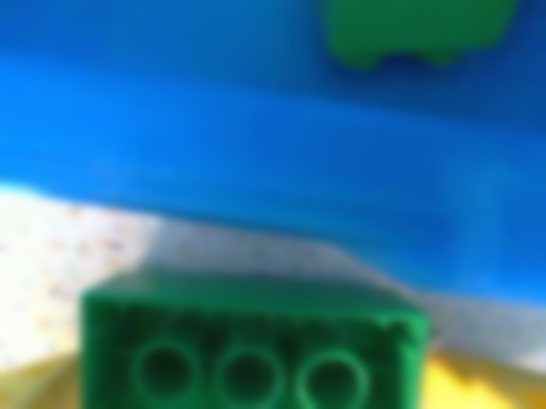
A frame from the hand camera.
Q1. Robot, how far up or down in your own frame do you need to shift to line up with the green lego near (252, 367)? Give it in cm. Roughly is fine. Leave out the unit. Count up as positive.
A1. 1

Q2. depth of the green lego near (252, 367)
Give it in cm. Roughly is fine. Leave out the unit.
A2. 8

